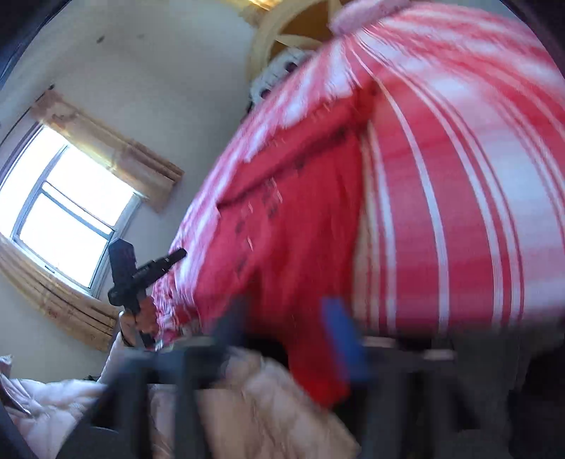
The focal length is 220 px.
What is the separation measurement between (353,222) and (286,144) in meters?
0.294

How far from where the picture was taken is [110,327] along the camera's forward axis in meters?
1.094

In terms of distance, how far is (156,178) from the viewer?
4.744ft

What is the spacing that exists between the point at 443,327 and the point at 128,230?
5.982 ft

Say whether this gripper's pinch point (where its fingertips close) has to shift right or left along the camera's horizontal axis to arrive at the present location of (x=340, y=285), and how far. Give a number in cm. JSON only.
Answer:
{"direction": "right", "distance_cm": 4.4}

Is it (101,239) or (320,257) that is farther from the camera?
(101,239)

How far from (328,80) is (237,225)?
0.525m

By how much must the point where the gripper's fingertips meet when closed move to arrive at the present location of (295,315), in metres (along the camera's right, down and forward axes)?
(0.010, 0.033, 0.076)

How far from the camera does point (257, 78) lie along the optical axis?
1294mm

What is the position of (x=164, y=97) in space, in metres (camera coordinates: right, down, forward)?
(-1.203, -1.468, 1.587)

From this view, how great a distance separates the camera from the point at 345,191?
212 mm

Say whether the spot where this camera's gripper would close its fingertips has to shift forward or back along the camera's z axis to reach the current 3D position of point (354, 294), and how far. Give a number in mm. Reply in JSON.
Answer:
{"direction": "forward", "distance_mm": 39}

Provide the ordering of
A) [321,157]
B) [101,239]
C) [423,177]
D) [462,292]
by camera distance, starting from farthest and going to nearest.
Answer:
1. [101,239]
2. [321,157]
3. [423,177]
4. [462,292]

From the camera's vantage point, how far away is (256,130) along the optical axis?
2.564ft

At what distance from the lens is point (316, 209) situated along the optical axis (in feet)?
0.778

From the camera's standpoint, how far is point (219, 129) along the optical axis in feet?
6.496

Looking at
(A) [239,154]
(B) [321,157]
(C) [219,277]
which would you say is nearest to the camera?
(B) [321,157]

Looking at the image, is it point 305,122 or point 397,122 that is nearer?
point 397,122

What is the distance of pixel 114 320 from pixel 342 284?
5.445 feet

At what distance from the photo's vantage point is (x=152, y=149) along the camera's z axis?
4.941ft

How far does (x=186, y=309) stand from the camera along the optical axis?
0.493 metres

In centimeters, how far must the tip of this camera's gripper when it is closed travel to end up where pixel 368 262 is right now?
8.1

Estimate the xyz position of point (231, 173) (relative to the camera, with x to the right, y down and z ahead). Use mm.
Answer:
(-179, -239, 707)

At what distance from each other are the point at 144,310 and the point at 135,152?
63.55 inches

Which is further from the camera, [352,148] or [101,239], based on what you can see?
[101,239]

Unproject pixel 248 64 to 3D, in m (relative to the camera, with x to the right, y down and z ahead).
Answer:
(-0.323, -1.642, 1.485)

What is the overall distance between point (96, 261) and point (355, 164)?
5.931 feet
